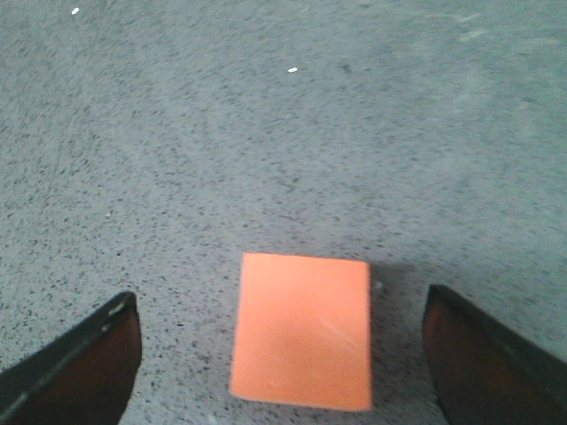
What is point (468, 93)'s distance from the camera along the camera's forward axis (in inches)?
13.16

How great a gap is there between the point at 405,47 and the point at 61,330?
12.66 inches

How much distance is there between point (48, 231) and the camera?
0.936 ft

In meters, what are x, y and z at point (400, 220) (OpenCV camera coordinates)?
(0.078, 0.012, 0.285)

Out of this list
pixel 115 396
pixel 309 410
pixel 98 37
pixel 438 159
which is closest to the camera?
pixel 115 396

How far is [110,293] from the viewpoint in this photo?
26.5 centimetres

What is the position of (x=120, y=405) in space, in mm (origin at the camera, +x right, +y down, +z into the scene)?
(-36, 45, 97)

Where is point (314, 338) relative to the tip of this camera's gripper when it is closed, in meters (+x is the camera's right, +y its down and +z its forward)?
(0.012, 0.028, 0.074)

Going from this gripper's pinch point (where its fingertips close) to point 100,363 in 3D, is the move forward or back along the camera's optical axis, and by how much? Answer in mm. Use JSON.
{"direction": "back", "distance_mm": 29}

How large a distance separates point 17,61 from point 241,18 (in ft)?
0.609

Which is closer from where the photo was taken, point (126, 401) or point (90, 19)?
point (126, 401)

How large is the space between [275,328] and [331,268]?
38 mm

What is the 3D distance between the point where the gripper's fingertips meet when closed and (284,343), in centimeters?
8.0

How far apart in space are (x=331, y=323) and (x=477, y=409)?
4.26 inches

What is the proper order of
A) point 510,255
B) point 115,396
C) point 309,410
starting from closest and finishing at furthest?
point 115,396, point 309,410, point 510,255

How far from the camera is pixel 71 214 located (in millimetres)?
290

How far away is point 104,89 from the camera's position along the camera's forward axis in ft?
1.116

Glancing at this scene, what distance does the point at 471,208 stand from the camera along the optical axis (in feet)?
0.948

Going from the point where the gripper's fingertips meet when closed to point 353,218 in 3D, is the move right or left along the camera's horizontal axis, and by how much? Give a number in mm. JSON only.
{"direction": "right", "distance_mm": 45}

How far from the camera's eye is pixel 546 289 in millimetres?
263

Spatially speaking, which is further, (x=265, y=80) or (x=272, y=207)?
(x=265, y=80)

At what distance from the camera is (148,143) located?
31.6cm

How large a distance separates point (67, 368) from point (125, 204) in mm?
228

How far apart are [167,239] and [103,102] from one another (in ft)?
0.425

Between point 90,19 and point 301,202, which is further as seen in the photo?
point 90,19

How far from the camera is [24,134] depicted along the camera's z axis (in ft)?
1.054

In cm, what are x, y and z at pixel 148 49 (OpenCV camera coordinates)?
(-10.8, -12.6, 36.0)
